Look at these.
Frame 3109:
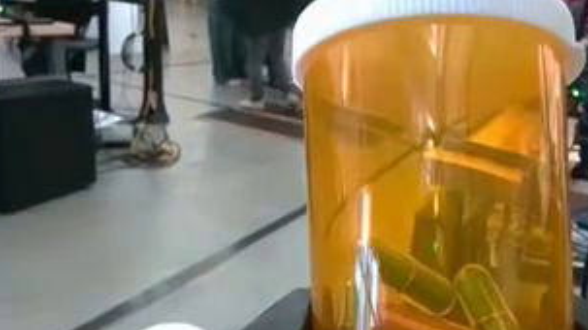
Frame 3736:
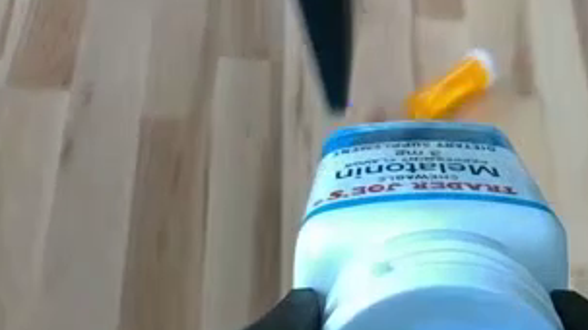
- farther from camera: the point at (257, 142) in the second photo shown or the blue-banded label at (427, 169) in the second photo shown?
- The point at (257, 142) in the second photo shown.
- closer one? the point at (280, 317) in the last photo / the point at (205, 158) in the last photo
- The point at (280, 317) in the last photo.
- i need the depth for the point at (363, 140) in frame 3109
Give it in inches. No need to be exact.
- 4 inches.
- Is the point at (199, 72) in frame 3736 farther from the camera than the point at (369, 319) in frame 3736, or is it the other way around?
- The point at (199, 72) in frame 3736.
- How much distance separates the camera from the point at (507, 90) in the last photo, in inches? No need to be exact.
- 17 inches.
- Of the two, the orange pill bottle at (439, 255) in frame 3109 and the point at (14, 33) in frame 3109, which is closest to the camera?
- The orange pill bottle at (439, 255) in frame 3109.
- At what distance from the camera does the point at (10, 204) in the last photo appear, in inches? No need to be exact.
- 15 inches.
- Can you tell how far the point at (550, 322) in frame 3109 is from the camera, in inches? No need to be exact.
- 3 inches.
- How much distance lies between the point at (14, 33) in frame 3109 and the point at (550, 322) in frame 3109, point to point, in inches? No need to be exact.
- 152 inches.
